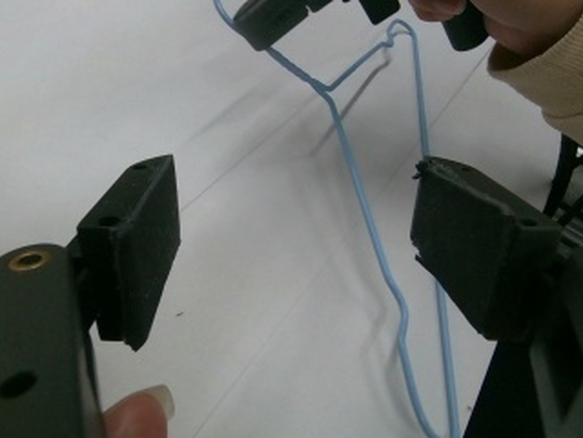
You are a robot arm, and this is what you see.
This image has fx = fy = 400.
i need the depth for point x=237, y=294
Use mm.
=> 225
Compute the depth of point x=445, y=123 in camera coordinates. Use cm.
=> 35.4
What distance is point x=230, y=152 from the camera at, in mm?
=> 285
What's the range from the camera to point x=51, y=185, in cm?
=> 23.9
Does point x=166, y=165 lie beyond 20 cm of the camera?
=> no
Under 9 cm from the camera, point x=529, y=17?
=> no
